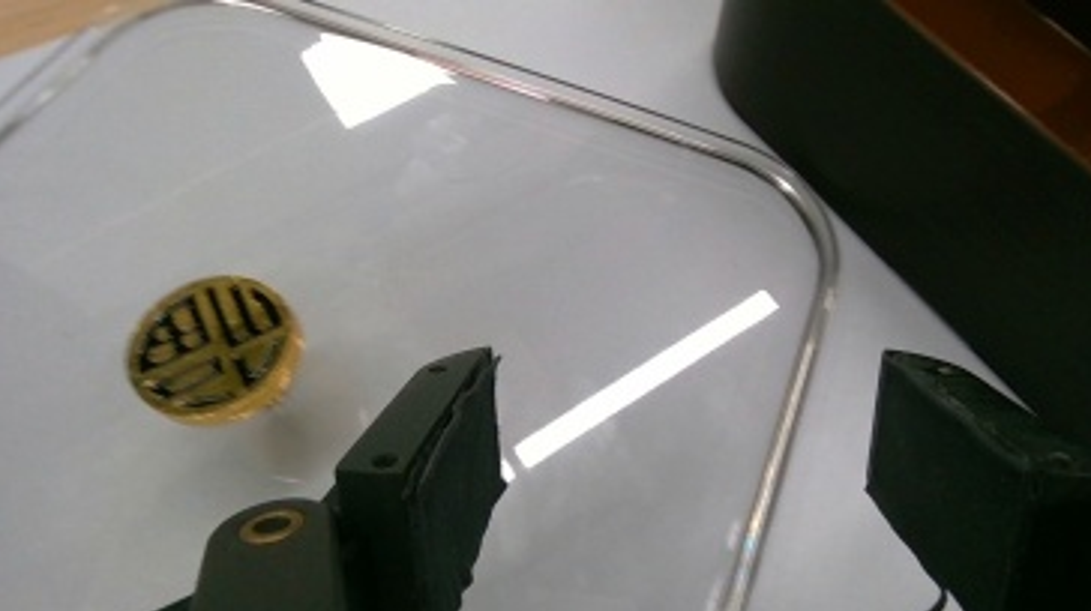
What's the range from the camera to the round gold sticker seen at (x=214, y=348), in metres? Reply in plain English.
In camera coordinates, the round gold sticker seen at (x=214, y=348) has a depth of 0.136 metres.
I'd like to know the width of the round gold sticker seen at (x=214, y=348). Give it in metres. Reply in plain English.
The true width of the round gold sticker seen at (x=214, y=348) is 0.035 metres.
